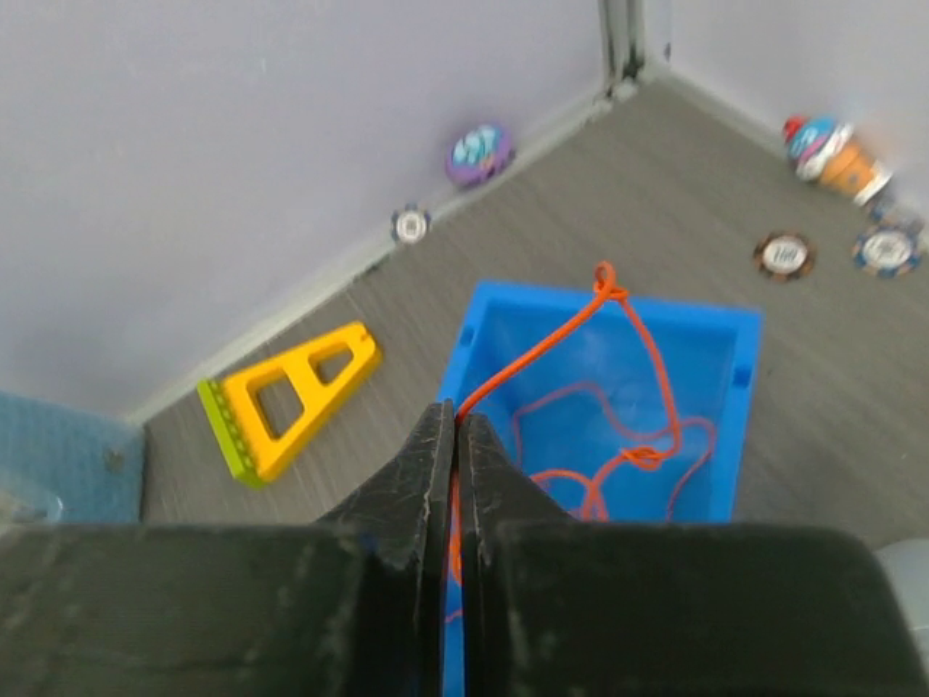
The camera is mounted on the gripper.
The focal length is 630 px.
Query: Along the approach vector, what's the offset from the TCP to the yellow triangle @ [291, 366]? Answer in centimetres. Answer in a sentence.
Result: I'd say 22.0 cm.
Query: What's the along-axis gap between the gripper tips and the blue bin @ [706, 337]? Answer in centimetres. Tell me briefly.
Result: Approximately 12.7 cm.
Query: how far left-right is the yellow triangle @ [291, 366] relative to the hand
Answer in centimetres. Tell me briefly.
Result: Should be 13.6 cm to the left.
